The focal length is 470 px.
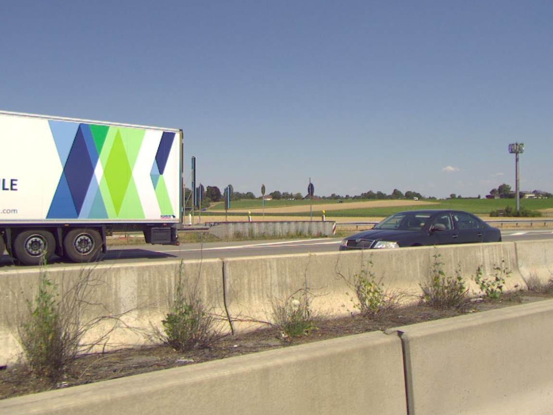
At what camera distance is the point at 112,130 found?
44.3 feet

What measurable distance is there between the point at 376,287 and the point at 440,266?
1.38 m

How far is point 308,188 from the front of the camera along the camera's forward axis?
97.6 feet

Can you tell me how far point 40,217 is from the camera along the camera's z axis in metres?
12.3

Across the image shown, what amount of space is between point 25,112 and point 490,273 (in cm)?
1152

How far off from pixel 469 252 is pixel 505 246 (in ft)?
3.65

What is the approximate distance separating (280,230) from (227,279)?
21243 mm

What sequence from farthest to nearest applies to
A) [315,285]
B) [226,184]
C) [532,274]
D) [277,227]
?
1. [226,184]
2. [277,227]
3. [532,274]
4. [315,285]

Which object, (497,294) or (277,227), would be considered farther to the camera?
(277,227)

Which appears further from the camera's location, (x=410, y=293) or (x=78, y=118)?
(x=78, y=118)

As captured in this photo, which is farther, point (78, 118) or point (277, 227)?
point (277, 227)

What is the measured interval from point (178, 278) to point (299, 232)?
73.4 feet

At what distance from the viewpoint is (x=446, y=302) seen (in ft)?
22.3

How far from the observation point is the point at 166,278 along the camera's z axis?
492 centimetres

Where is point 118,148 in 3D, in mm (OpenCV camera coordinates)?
(-4726, -1685, 13596)

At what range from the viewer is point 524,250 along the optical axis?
9199mm

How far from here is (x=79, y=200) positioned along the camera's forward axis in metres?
12.9

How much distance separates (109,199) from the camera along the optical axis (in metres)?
13.4

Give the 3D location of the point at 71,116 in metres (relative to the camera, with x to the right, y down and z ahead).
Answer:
(-5.84, -2.48, 12.79)

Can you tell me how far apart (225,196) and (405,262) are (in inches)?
1144

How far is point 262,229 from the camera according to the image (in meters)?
25.7

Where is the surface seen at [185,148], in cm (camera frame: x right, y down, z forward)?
(-294, -182, 1500)

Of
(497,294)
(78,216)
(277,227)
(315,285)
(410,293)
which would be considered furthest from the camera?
(277,227)
